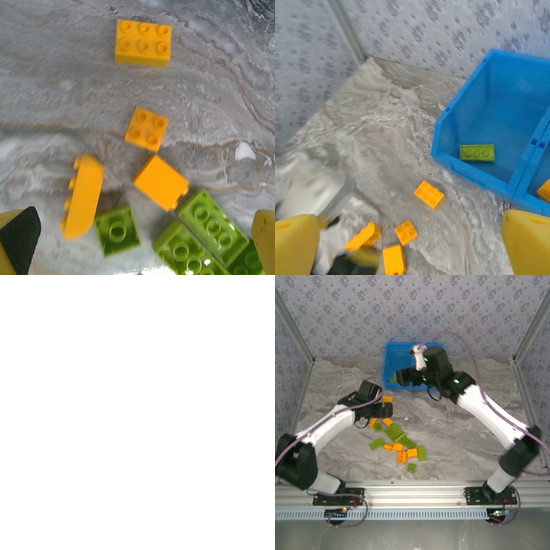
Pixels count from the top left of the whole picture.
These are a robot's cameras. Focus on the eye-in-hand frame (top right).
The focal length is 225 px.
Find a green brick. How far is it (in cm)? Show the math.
Location: (477, 152)
Edges: (460, 152), (494, 152)
Size in pixels = 494 - 460 = 34 px
True size ≈ 6.4 cm
Depth = focal length * true size / size in pixels = 225 * 6.4 / 34 = 42.4 cm
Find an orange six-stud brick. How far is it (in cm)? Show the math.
Location: (429, 193)
Edges: (419, 186), (439, 202)
Size in pixels = sqrt((439 - 419)^2 + (202 - 186)^2) = 26 px
True size ≈ 4.8 cm
Depth = focal length * true size / size in pixels = 225 * 4.8 / 26 = 41.5 cm
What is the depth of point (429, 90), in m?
0.584
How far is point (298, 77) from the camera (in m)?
0.638
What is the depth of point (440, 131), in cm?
38.4
